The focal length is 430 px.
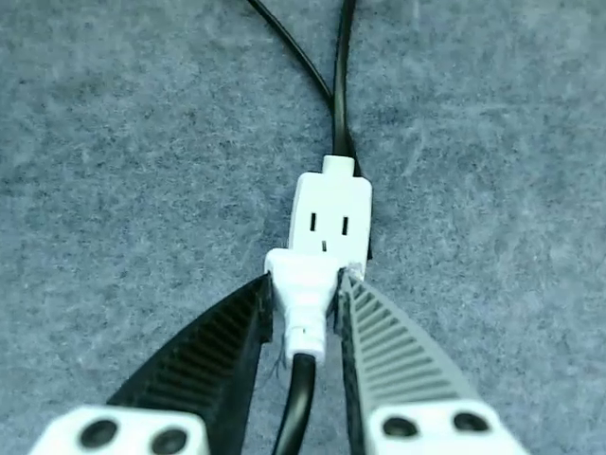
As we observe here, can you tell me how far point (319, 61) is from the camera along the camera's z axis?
17.1 centimetres

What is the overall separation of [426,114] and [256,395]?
0.451ft

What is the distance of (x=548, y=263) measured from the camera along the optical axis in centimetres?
18.3

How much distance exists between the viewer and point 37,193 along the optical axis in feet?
0.562

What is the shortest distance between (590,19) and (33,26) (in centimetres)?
22.1

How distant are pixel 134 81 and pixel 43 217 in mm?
66

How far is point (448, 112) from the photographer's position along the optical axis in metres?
0.174

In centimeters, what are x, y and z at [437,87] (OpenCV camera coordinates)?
(5.5, -5.6, 17.3)

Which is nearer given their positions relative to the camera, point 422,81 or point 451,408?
point 451,408

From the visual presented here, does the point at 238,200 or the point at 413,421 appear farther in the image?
the point at 238,200

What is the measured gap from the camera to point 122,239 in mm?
175

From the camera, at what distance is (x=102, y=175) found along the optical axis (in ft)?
0.563

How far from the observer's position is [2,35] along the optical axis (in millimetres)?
165

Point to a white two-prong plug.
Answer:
(301, 306)

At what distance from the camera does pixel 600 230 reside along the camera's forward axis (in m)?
0.183

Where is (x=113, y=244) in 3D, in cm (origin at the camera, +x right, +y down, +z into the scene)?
(-7.7, 0.7, 17.5)

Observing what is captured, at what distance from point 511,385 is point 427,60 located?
5.65 inches

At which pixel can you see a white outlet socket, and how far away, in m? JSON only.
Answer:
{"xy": [329, 215], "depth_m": 0.145}
